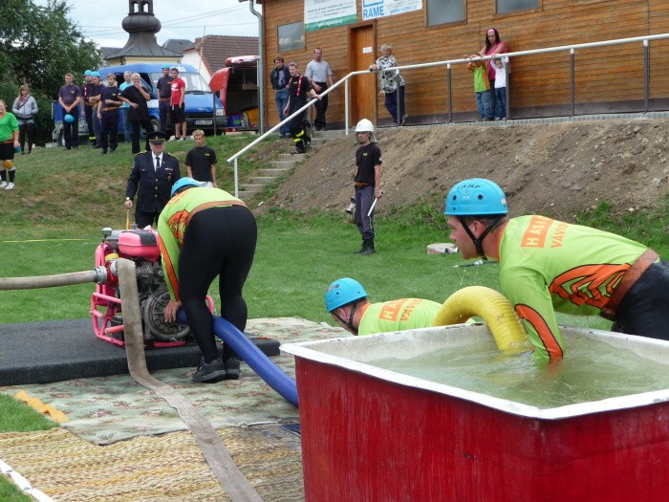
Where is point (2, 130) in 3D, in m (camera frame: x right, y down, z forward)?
(-7.10, -2.57, 22.03)

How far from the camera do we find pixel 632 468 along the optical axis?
3.45 m

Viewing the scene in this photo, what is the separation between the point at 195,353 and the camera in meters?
8.49

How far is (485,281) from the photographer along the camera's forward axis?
12.5 m

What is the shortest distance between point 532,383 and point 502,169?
14.8 metres

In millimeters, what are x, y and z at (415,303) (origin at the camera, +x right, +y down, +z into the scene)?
(476, 310, 6078)

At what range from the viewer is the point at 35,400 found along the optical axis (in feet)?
23.2

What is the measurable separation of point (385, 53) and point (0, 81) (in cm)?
3623

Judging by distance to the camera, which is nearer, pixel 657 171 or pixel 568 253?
pixel 568 253

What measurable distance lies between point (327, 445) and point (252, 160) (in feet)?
72.8

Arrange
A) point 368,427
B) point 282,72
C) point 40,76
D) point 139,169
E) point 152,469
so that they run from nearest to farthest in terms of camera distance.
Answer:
point 368,427, point 152,469, point 139,169, point 282,72, point 40,76

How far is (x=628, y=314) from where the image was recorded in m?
4.96

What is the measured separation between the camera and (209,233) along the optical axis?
731cm

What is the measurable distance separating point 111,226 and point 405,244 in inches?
321

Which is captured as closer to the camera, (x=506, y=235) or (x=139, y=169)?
(x=506, y=235)

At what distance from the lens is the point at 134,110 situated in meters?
25.2

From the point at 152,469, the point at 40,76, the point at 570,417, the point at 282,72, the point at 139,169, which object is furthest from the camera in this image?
the point at 40,76

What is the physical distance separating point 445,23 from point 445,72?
129cm

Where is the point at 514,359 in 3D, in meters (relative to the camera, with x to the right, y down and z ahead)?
(0.84, 0.51, 4.83)

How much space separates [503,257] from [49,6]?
189 ft

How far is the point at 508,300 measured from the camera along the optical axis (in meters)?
4.83

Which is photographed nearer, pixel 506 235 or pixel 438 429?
pixel 438 429

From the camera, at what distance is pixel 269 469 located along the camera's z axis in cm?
552
